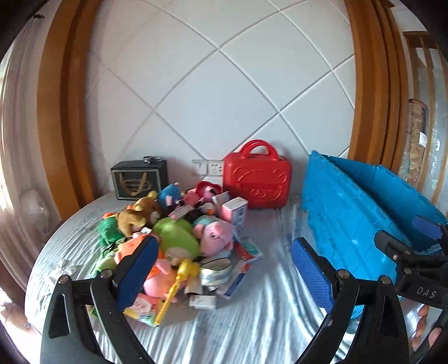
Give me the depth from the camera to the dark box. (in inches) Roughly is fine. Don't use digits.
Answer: twenty-nine inches
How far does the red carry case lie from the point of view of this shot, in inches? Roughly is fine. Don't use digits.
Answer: twenty-eight inches
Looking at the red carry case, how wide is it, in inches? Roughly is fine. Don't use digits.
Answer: eleven inches
